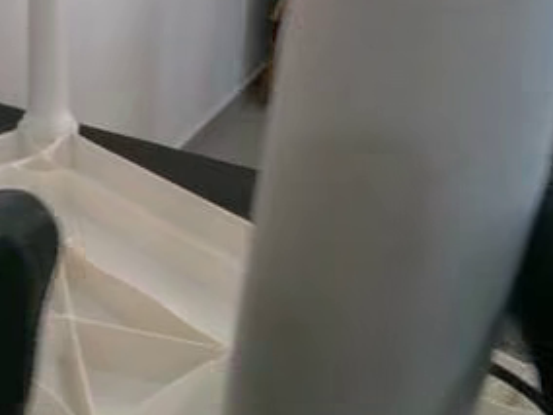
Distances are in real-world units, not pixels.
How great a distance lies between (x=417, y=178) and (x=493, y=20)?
16 mm

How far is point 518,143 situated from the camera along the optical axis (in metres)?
0.080

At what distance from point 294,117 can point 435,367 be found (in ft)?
0.101

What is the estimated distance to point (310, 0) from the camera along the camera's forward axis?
78 mm

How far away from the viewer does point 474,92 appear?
0.076 metres

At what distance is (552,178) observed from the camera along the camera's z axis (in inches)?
3.58

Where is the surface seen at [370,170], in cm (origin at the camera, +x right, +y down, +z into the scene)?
(0.9, -0.4, 7.8)

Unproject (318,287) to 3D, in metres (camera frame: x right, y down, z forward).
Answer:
(0.004, 0.008, 0.084)

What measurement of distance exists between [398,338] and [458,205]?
1.5 cm

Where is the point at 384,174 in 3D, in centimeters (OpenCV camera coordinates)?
(1.0, -0.3, 7.8)

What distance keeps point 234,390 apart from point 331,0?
0.049 m

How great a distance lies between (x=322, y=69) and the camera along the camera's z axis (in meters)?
0.078

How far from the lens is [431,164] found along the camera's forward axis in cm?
7.7

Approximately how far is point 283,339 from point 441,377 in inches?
0.68

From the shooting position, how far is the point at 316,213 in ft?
0.269

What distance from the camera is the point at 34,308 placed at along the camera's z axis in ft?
0.290

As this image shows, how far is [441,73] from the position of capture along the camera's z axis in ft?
0.245
